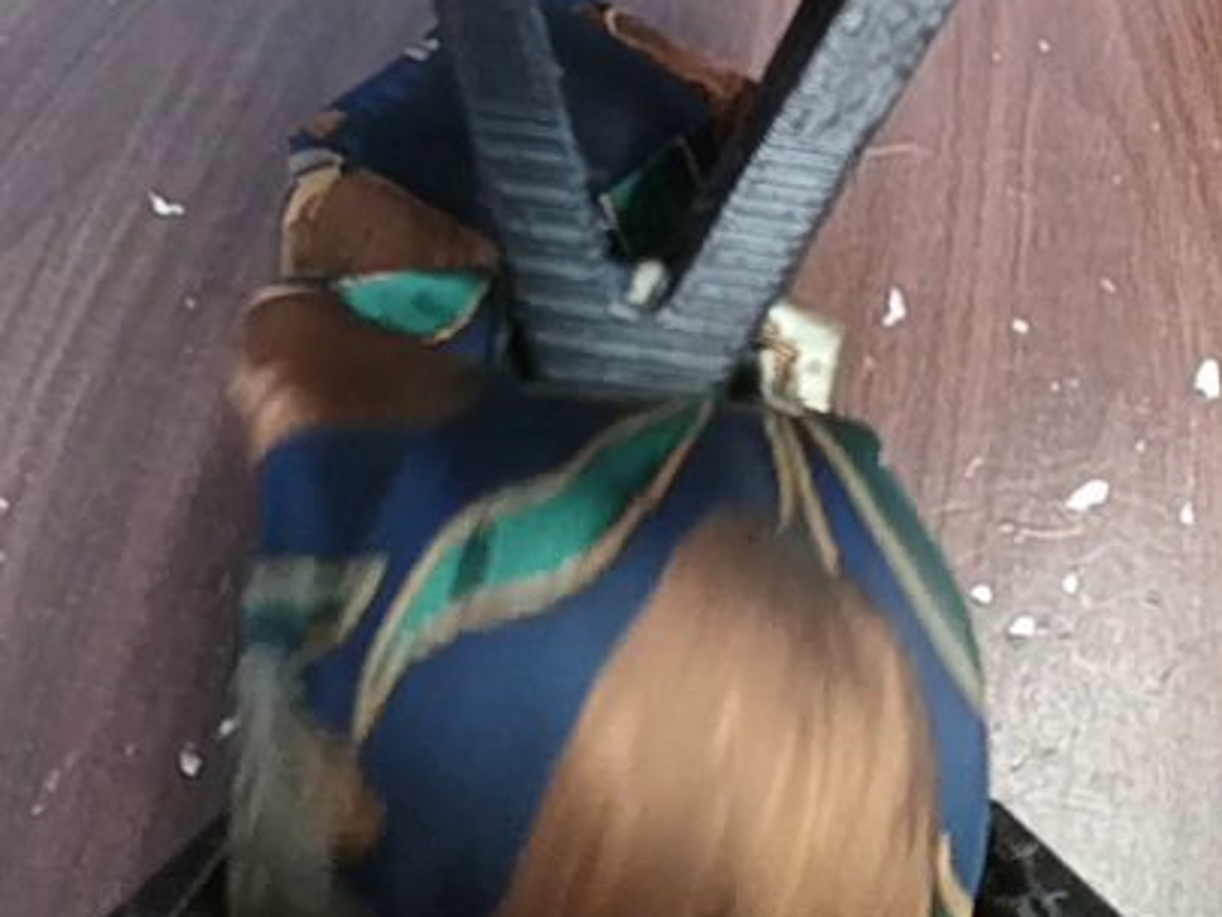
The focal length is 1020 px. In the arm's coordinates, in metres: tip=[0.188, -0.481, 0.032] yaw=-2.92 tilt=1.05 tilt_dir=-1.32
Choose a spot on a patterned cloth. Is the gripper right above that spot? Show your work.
Patterned cloth: pixel (607, 698)
Where the gripper would land: (615, 861)
Gap right in the picture ≈ 0.001 m
Gap up in the picture ≈ 0.007 m
Picture right, in the arm's axes = (cos(yaw), sin(yaw)) = (cos(-2.92), sin(-2.92)) = (-0.976, -0.220)
Picture up, in the arm's axes = (-sin(yaw), cos(yaw)) = (0.220, -0.976)
Move = gap right × picture right + gap up × picture up = 0.001 × (-0.976, -0.220) + 0.007 × (0.220, -0.976) = (0.001, -0.007) m
New position = tip + move = (0.188, -0.481) + (0.001, -0.007) = (0.189, -0.488) m
Distance to move = √(0.001² + (-0.007)²) = 0.007 m
Lined up (within 0.02 m)? 0.007 < 0.02, so yes
